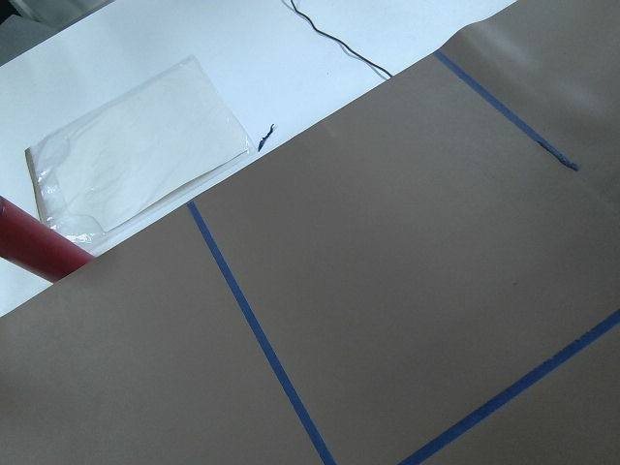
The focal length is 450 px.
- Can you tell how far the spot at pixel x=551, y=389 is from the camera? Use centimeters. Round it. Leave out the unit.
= 42
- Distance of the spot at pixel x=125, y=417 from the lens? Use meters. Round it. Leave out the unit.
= 0.49
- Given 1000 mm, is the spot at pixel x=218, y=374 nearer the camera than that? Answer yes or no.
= yes
